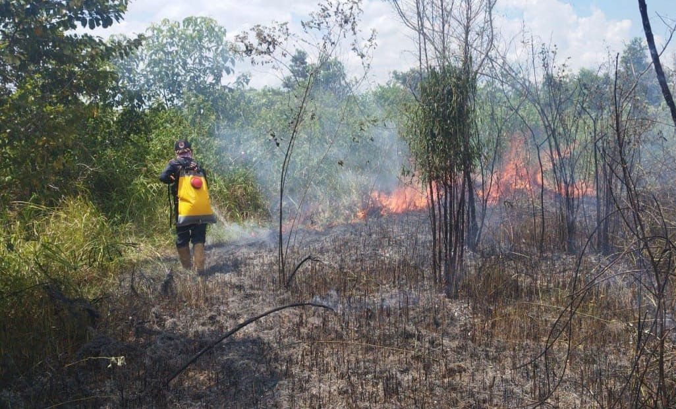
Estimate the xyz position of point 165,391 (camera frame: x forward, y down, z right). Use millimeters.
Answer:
(3965, 1307, -1208)

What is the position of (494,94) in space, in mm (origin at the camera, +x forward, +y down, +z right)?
(8805, -1706, 2426)

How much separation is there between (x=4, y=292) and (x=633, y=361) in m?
4.86

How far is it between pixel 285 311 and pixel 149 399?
188 centimetres

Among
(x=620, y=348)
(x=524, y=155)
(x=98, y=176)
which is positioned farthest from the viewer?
(x=524, y=155)

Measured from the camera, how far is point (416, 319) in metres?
5.36

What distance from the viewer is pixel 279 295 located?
6.11m

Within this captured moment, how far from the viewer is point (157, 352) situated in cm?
458

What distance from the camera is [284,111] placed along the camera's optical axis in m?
12.2

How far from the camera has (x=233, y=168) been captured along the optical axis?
36.7 feet

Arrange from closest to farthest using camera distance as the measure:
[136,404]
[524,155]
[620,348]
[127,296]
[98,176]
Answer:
[136,404] < [620,348] < [127,296] < [98,176] < [524,155]

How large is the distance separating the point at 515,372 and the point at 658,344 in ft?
4.74

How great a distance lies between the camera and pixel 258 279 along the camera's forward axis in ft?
21.8

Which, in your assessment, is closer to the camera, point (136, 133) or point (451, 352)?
point (451, 352)

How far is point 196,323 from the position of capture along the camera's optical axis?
17.3 ft

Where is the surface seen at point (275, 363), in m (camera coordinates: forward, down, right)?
(4.42, 1.24, -0.49)

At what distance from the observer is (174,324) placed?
5.18 meters

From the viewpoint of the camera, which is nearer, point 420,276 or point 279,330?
point 279,330

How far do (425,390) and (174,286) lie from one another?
3353 mm

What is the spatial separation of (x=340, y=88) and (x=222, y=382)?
382 inches

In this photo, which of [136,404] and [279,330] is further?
[279,330]

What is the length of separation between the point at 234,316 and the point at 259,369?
4.02ft

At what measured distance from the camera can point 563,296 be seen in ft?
19.1
